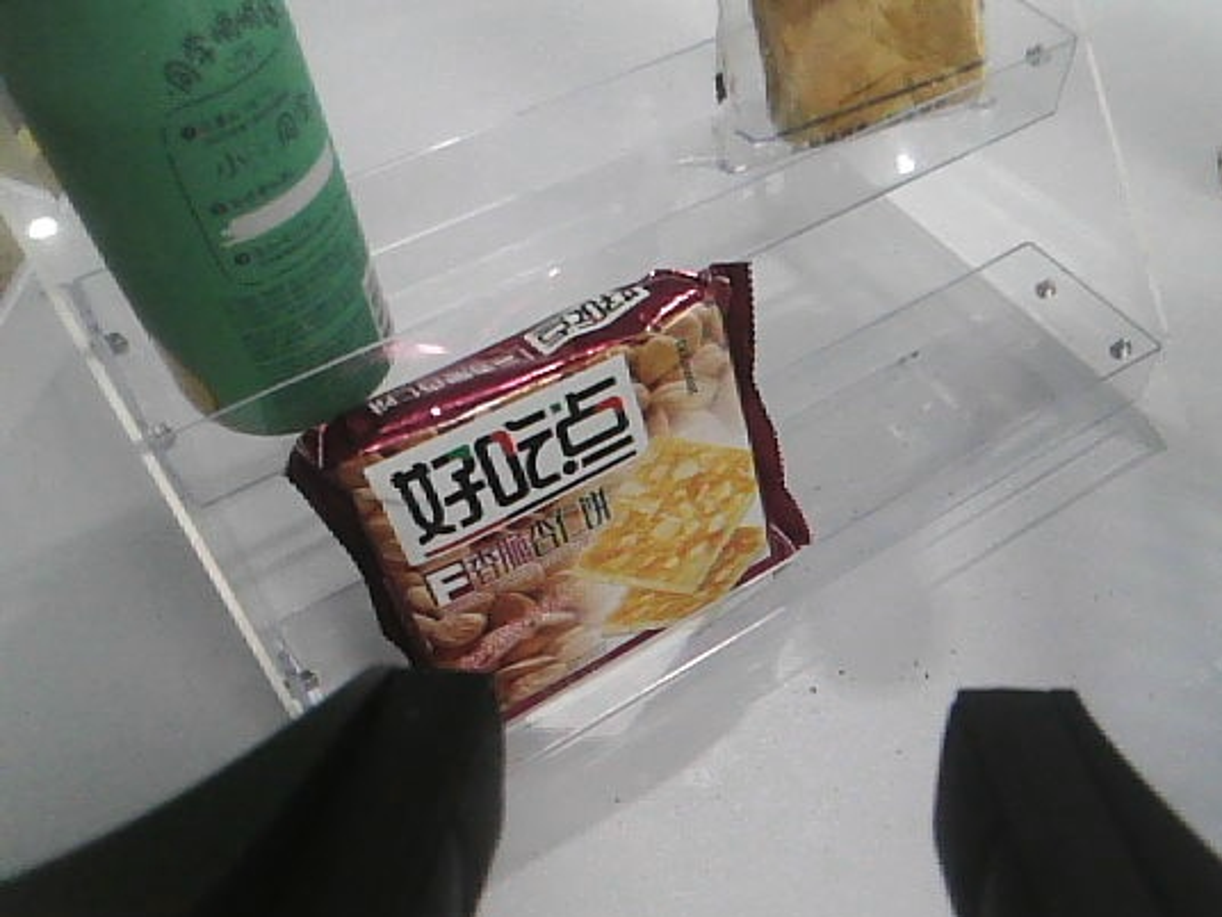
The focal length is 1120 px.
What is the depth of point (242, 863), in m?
0.079
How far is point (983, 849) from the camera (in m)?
0.097
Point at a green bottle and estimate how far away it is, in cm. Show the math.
Location: (174, 119)
Opposite edges: (91, 235), (334, 151)
Apparent size = √((334 − 91)² + (235 − 151)²) = 257 px
Real size ≈ 6.3 cm
Depth = focal length × real size / apparent size = 1120 × 6.3 / 257 = 27.5 cm
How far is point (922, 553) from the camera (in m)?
0.429
